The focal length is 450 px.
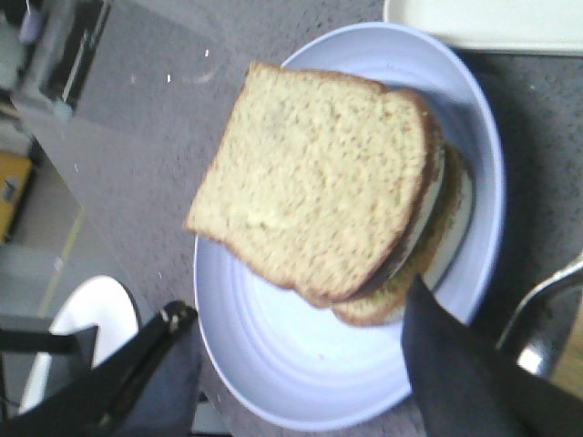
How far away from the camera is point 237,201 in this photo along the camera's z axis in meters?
0.238

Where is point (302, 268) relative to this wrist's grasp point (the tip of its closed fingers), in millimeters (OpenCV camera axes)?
(3, -5, 82)

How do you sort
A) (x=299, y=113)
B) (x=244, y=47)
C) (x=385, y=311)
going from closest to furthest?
1. (x=385, y=311)
2. (x=299, y=113)
3. (x=244, y=47)

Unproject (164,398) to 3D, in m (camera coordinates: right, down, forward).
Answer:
(-0.025, 0.038, 0.091)

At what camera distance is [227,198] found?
0.803 ft

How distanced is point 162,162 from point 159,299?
14.8 cm

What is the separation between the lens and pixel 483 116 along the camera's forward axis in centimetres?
18.0

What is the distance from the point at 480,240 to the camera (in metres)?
0.185

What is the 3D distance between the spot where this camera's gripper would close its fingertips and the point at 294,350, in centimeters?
15.9

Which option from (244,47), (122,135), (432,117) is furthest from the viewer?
(122,135)

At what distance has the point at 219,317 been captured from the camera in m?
0.303

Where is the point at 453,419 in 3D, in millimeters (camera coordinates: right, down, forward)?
(30, 39, 84)

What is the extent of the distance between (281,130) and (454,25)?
0.334 ft

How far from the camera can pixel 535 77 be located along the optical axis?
0.645 feet

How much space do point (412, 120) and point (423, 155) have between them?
1.6cm

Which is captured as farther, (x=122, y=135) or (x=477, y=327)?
(x=122, y=135)

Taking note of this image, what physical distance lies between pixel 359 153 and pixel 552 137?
79mm

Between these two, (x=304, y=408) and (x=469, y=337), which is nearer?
(x=469, y=337)

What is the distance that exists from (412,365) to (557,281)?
0.099 m

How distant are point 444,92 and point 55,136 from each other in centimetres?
88.8

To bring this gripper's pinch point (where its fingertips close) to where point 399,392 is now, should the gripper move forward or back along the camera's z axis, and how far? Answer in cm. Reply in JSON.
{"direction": "forward", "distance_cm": 6.9}

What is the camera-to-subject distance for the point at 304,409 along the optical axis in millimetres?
227

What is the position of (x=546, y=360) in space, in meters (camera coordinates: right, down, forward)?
(0.094, 0.056, 0.166)

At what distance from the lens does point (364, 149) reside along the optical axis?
193mm

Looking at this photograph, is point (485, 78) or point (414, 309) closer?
point (414, 309)

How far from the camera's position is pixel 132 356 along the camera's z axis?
85 millimetres

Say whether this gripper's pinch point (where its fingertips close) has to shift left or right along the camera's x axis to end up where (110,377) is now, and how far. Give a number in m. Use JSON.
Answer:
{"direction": "left", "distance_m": 0.034}
